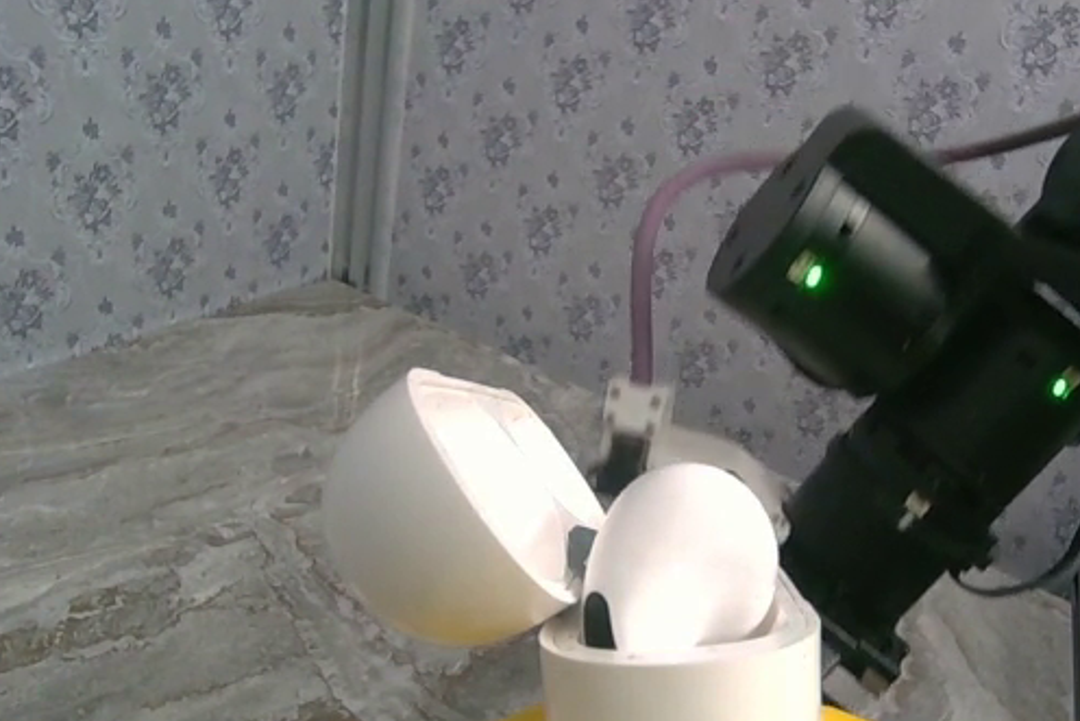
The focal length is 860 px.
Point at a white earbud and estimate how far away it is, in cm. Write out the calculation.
Pixel: (686, 554)
Endpoints: (588, 558), (778, 558)
Size in the image = 778 − 588 = 190 px
Real size ≈ 1.4 cm
Depth = focal length × real size / size in the image = 860 × 1.4 / 190 = 6.3 cm
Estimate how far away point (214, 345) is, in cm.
64.9
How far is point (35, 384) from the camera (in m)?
0.553
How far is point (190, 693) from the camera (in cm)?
38.9
